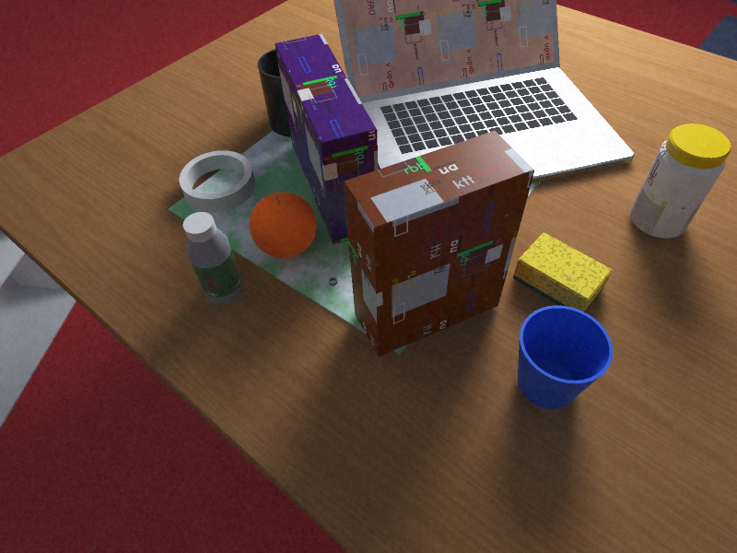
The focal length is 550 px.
closer to camera: the spot at column 721, row 113 or the sponge at column 561, row 273?
The sponge at column 561, row 273
So how far away from us is the laptop at column 472, row 82 in this picture? A rough figure will do.
Roughly 33 inches
Depth check: which is nearer the camera, the spot at column 96, row 142 or the box at column 434, row 238?
The box at column 434, row 238
Of the spot at column 99, row 519 and the spot at column 413, row 545, which is a longer way from the camera?
The spot at column 99, row 519
what's the real distance the spot at column 413, row 545 to the spot at column 518, row 377
A rough figure will do.
Roughly 7 inches
How much farther from the viewer is the spot at column 708, row 262 than the spot at column 518, row 377? A rough figure will do.
Roughly 4 inches
how far away is the spot at column 537, row 169 from the camera in this shot
A rough figure will do.
Roughly 28 inches
